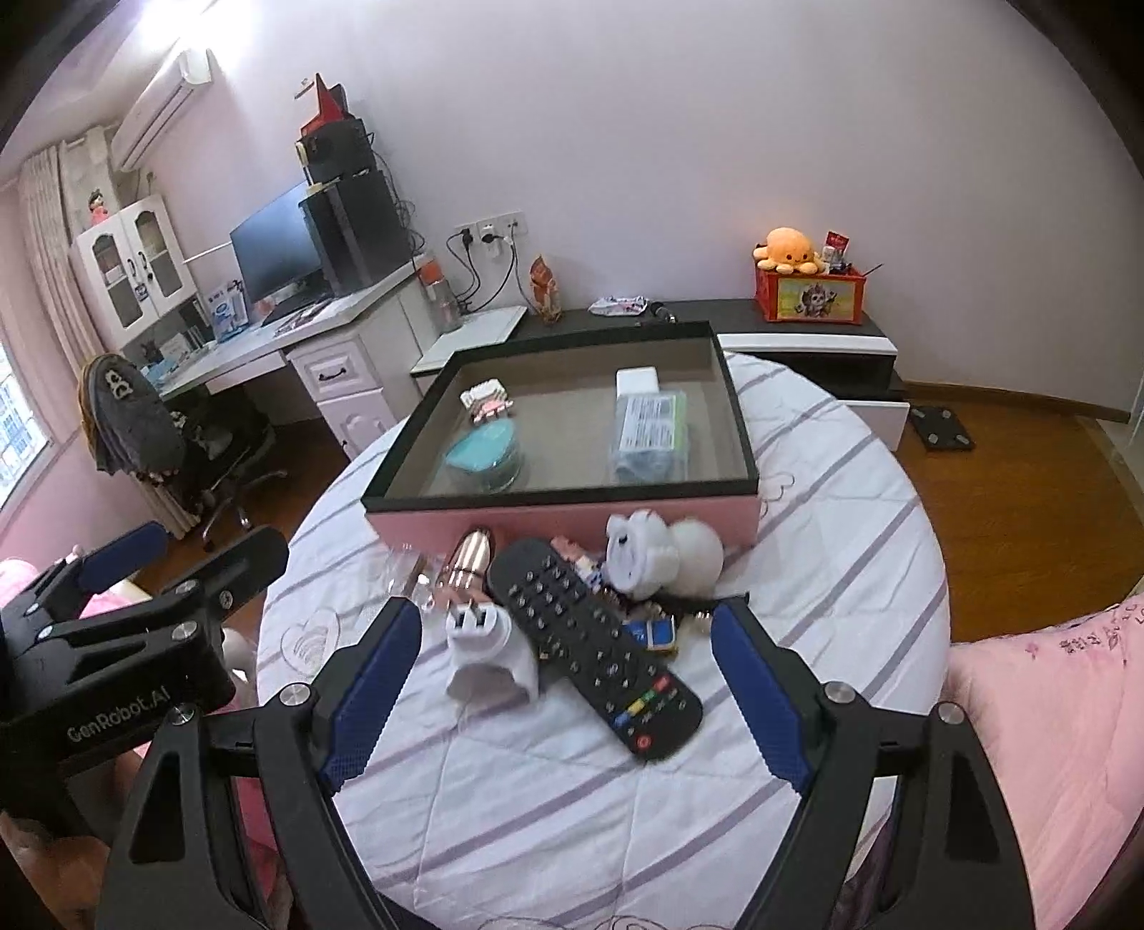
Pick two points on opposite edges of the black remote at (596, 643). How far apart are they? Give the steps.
Physical size ≈ 4.2 cm
Edges: (564, 674), (620, 620)
Apparent size = √((620 − 564)² + (674 − 620)²) = 78 px
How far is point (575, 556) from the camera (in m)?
0.276
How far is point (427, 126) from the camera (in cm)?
103.4
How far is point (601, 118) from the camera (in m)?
0.974
